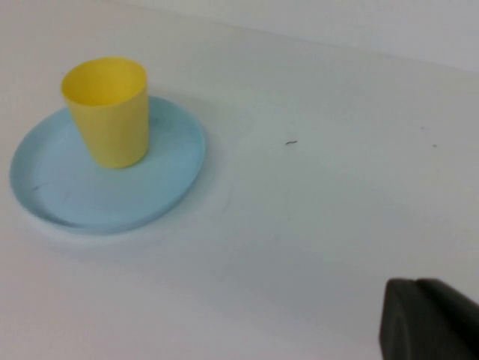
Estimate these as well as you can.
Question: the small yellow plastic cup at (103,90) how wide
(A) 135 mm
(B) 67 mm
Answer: B

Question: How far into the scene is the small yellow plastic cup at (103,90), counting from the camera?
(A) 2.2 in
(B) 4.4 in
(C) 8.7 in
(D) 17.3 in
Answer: D

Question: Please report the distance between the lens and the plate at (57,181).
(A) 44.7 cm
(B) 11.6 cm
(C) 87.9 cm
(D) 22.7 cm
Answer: A

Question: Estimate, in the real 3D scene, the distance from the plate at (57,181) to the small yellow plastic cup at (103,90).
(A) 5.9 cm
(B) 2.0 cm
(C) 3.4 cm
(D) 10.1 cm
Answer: D

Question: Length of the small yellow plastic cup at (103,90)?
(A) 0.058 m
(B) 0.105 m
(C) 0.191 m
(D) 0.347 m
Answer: B

